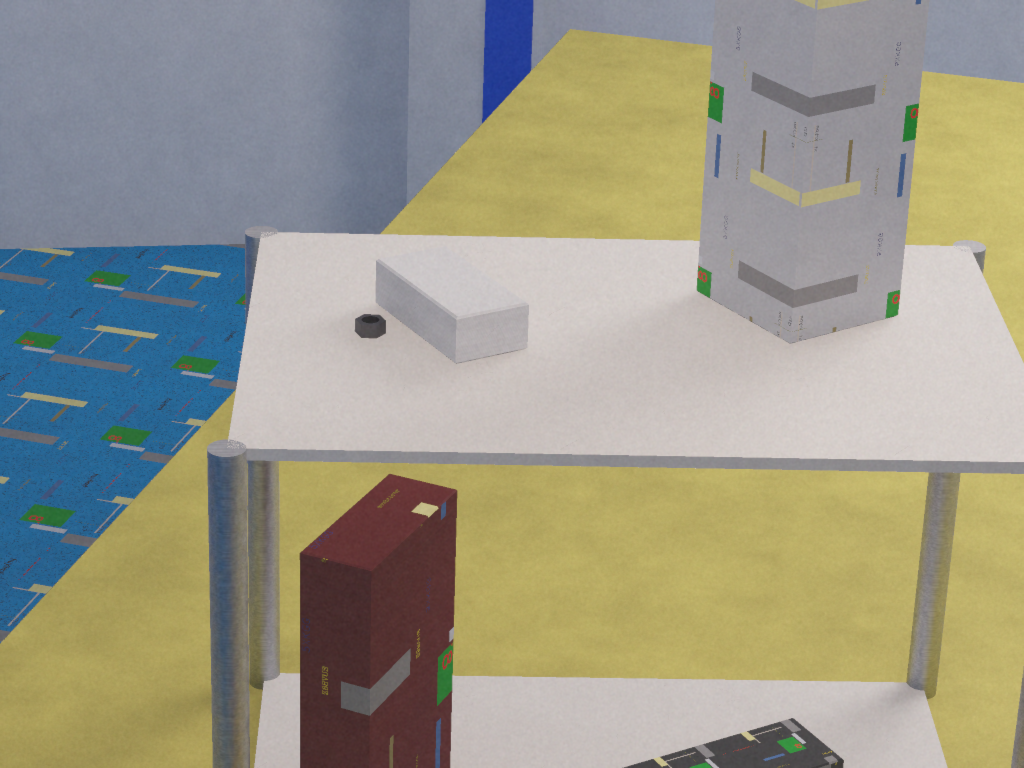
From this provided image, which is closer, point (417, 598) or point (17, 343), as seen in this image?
point (417, 598)

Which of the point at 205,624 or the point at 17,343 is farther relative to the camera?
the point at 17,343

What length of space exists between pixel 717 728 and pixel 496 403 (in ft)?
1.072

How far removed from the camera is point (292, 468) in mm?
1746

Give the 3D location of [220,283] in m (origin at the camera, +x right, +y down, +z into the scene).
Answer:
(-0.393, -0.136, 3.698)

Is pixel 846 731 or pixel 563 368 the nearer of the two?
pixel 563 368

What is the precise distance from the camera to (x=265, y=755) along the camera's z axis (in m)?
1.432

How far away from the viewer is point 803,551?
5.466ft

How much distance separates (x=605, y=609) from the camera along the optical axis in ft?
5.230

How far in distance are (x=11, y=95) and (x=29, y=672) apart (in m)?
2.287

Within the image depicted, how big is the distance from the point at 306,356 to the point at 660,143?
109.6 cm

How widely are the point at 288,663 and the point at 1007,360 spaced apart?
465mm

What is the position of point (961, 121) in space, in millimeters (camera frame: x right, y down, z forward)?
(392, -229, 2392)

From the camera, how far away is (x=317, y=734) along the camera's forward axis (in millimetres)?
1330

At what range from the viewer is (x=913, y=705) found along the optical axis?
58.95 inches

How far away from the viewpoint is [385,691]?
1324 mm

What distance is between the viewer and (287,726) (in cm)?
145.8
